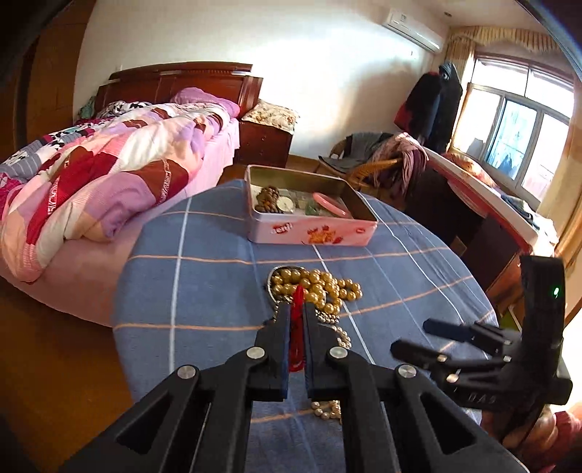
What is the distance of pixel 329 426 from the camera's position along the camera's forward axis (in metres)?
0.133

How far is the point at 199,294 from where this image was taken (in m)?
0.206

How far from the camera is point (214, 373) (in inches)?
2.52

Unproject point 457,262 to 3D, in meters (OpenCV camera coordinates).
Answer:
(0.344, 0.024, 0.380)

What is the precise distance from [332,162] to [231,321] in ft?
4.592

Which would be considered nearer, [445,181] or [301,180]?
[301,180]

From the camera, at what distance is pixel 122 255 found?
1.350ft

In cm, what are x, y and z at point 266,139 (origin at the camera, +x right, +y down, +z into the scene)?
(-26.2, -106.9, 196.5)

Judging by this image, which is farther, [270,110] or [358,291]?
[270,110]

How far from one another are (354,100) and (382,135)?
3.585ft

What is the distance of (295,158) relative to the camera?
97.78 inches

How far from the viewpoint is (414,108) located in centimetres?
169.3

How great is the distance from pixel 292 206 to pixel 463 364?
312mm

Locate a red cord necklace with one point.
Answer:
(297,342)

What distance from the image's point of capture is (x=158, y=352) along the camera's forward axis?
14.5cm

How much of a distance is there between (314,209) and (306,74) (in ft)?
7.636

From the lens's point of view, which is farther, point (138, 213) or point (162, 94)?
point (162, 94)

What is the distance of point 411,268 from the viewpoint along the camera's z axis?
1.096 ft
